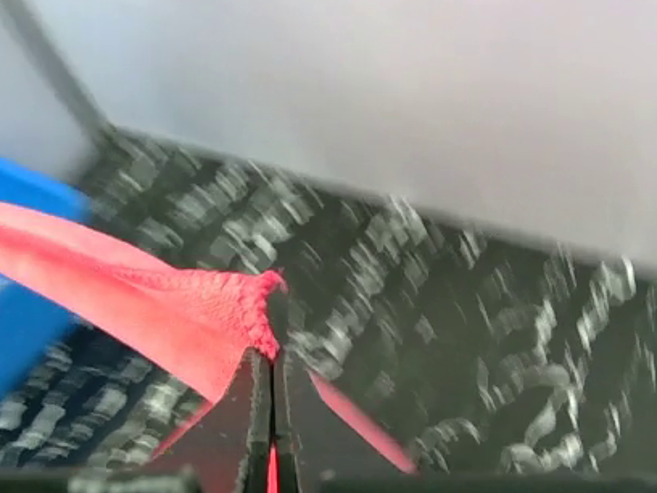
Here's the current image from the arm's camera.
Need depth of the spot at <132, 73> from the camera. In centimeters, please. Round it.
82
Need depth of the spot at <298, 79> from the camera. In centimeters, please. Round it.
65
Need depth of the spot at <89, 364> from the camera. In centimeters, please. Round it.
68
